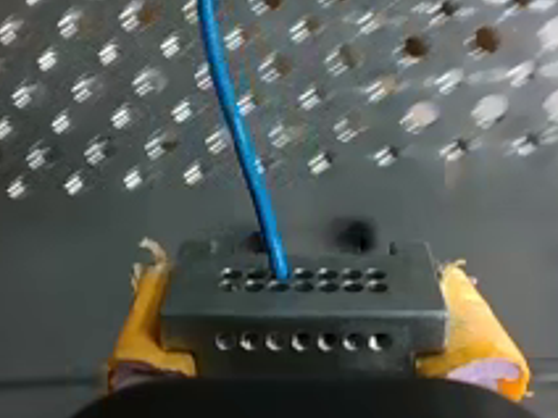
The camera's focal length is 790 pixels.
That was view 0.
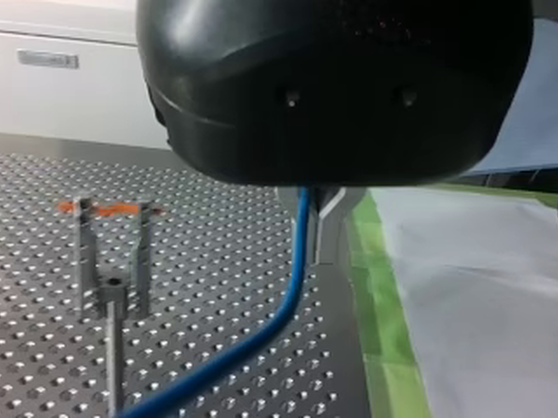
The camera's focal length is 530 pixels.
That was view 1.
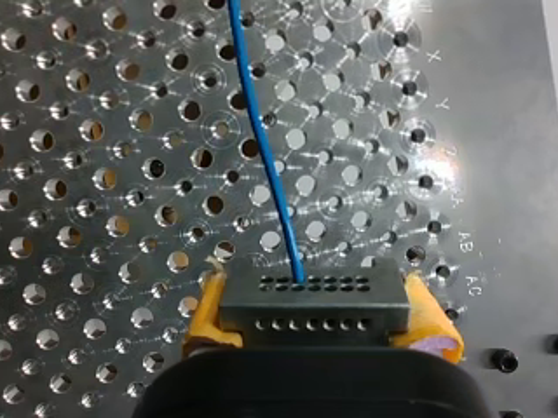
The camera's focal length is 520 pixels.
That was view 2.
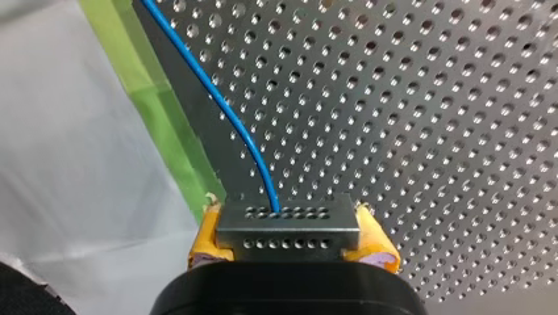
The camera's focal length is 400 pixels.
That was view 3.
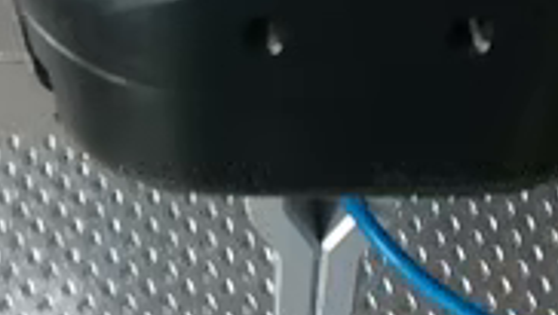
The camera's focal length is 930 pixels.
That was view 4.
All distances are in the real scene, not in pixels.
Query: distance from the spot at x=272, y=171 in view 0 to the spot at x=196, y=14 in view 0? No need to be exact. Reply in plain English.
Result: The Euclidean distance from the spot at x=272, y=171 in view 0 to the spot at x=196, y=14 in view 0 measures 0.05 meters.
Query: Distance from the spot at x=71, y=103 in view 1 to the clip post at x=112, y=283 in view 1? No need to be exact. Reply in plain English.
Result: In the real scene, the clip post at x=112, y=283 in view 1 and the spot at x=71, y=103 in view 1 are separated by 0.97 meters, point to point.
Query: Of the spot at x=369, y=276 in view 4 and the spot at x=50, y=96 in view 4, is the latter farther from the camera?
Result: Yes.
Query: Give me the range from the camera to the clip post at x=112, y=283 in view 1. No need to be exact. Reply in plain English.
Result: The depth of the clip post at x=112, y=283 in view 1 is 0.24 meters.
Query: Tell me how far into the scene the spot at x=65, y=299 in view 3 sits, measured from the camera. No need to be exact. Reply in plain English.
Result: The spot at x=65, y=299 in view 3 is at a depth of 0.54 meters.
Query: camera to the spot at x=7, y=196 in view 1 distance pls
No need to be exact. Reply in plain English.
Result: The spot at x=7, y=196 in view 1 appears at a camera distance of 0.54 meters.
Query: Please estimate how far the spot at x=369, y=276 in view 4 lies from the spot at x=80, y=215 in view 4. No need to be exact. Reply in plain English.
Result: The spot at x=369, y=276 in view 4 and the spot at x=80, y=215 in view 4 sit about 0.15 meters from each other.
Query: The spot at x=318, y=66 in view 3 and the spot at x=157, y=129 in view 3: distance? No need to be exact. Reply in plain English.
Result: The distance separating the spot at x=318, y=66 in view 3 and the spot at x=157, y=129 in view 3 is roughly 0.15 meters.
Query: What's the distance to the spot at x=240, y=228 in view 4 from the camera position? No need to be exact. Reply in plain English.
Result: The spot at x=240, y=228 in view 4 sits 0.49 meters from the camera.
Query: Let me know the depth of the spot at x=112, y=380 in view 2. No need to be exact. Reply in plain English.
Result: The camera sees the spot at x=112, y=380 in view 2 at a depth of 0.23 meters.
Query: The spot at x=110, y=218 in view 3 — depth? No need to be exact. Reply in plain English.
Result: The distance between the lens and the spot at x=110, y=218 in view 3 is 0.43 meters.
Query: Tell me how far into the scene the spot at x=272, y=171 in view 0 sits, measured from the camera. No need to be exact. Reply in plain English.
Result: The camera is separated from the spot at x=272, y=171 in view 0 by 0.24 meters.
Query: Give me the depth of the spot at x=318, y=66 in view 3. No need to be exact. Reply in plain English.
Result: The spot at x=318, y=66 in view 3 appears at a camera distance of 0.31 meters.
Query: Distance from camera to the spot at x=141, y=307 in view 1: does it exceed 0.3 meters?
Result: No.
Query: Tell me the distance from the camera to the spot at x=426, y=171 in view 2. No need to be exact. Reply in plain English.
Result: In camera coordinates, the spot at x=426, y=171 in view 2 has a depth of 0.22 meters.
